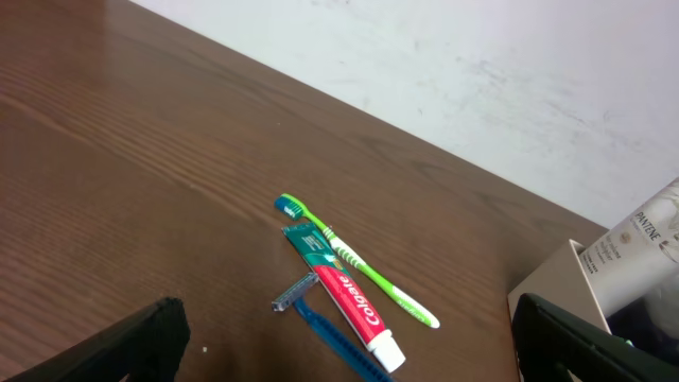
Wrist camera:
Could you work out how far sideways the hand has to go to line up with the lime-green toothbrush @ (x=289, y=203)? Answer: left 5.1cm
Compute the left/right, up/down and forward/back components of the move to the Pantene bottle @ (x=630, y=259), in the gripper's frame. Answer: right 21.4cm, down 8.4cm, forward 13.4cm
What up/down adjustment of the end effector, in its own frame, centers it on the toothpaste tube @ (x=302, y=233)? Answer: down 9.7cm
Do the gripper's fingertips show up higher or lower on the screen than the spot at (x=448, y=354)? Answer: higher
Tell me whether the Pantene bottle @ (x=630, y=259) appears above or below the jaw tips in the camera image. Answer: above
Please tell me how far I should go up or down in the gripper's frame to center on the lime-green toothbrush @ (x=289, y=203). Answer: down 8.6cm
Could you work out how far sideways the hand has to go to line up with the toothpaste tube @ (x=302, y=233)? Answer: left 3.5cm
